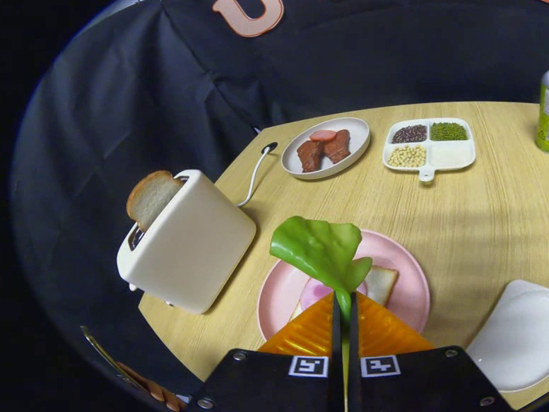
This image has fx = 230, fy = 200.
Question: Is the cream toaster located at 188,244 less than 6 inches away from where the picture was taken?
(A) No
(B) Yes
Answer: (A) No

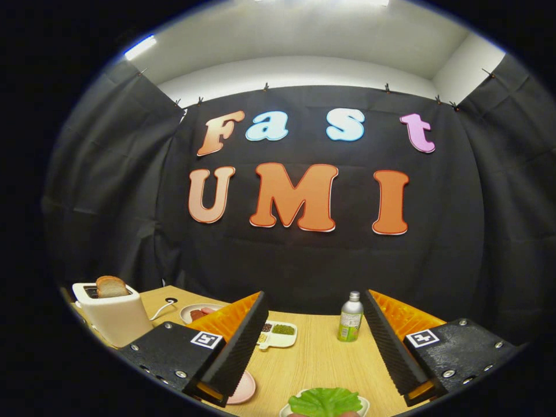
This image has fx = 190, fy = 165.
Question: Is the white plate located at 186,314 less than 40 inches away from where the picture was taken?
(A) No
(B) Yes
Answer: (B) Yes

